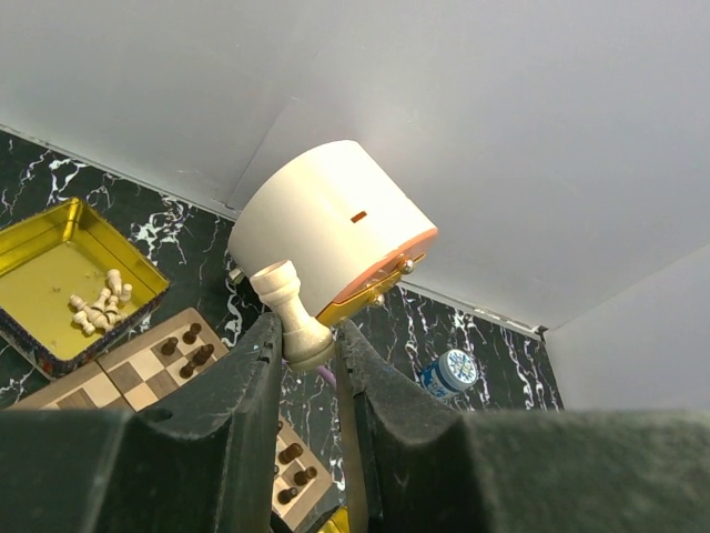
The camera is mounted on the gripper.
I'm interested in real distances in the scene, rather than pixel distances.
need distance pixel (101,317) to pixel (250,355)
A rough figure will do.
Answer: about 53 cm
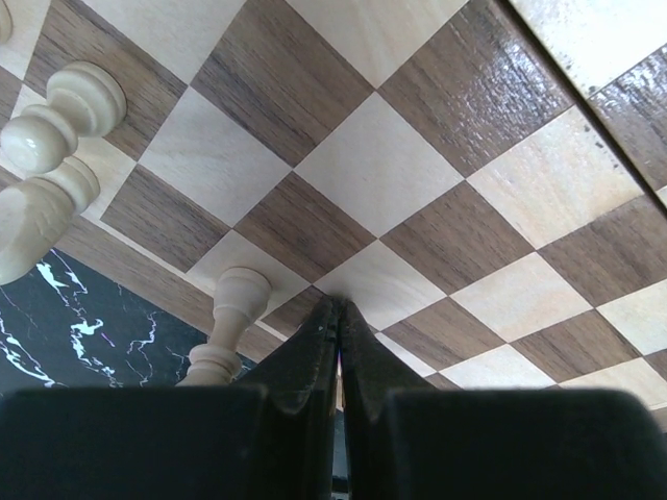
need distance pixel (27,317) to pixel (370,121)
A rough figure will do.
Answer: about 22 cm
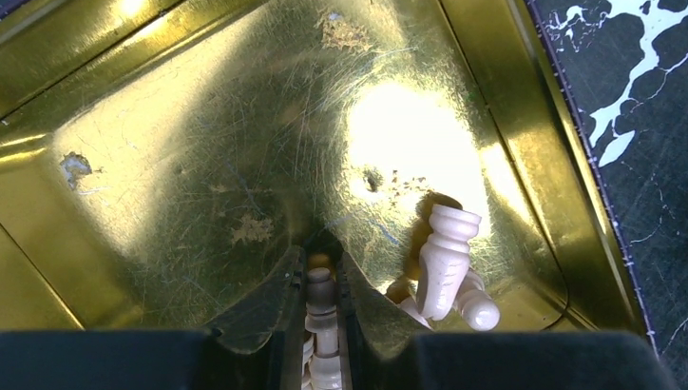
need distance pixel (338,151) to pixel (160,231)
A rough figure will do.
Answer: about 7 cm
